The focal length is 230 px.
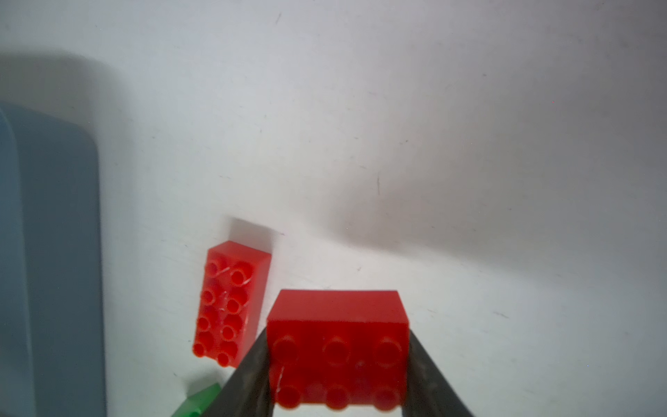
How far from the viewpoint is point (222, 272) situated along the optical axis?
131mm

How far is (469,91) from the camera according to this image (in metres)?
0.12

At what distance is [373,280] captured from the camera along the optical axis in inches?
5.47

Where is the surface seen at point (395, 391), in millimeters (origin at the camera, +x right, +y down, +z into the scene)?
(19, 53, 72)

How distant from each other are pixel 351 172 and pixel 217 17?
114 mm

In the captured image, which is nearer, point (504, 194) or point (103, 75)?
point (504, 194)

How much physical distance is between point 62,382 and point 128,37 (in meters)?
0.20

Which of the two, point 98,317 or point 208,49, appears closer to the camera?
point 208,49

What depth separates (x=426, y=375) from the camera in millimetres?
63

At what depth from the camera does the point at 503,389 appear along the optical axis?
13.4 centimetres

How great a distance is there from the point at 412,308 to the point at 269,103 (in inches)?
5.50

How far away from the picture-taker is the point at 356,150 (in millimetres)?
132

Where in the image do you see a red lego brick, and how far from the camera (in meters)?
(338, 325), 0.071 meters

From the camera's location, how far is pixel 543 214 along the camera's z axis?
12.1 centimetres

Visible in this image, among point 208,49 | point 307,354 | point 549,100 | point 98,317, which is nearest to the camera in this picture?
point 307,354

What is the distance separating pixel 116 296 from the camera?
16.9 cm

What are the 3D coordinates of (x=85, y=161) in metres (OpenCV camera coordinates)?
(-0.159, -0.027, 0.148)

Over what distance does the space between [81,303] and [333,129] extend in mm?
196
